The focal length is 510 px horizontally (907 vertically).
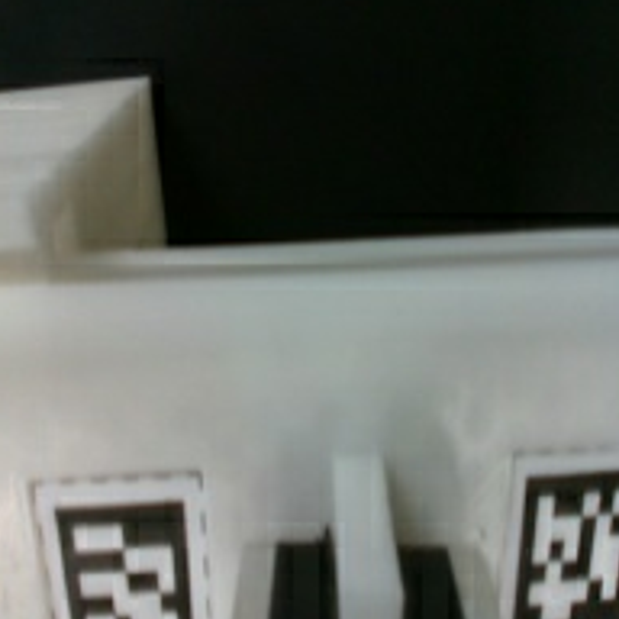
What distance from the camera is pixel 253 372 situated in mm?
68

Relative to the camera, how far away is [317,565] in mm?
70

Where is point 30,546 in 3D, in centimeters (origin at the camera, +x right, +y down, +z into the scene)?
(-3.9, 1.9, 7.3)

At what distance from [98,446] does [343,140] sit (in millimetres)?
73

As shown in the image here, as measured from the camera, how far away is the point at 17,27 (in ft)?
0.39

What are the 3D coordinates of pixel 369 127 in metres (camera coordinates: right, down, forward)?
(0.014, -0.025, 0.122)

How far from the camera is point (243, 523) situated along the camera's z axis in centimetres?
7.3

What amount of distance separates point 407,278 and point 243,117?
68 mm

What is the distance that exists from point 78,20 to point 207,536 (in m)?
0.08

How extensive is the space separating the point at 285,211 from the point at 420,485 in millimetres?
65

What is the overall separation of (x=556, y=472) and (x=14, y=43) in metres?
0.12

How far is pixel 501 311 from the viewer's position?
0.217 feet

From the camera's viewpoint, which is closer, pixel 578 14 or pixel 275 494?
pixel 275 494

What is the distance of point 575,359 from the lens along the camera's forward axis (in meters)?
0.07

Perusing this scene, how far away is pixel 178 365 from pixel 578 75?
102 mm

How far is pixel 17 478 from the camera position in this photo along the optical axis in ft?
0.23

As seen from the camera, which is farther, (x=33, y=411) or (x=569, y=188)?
(x=569, y=188)

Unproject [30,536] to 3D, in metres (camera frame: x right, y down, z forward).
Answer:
(-0.039, 0.018, 0.073)

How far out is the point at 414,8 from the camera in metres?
0.12

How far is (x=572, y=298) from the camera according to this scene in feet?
0.22

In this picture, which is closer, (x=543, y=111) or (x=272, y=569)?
(x=272, y=569)
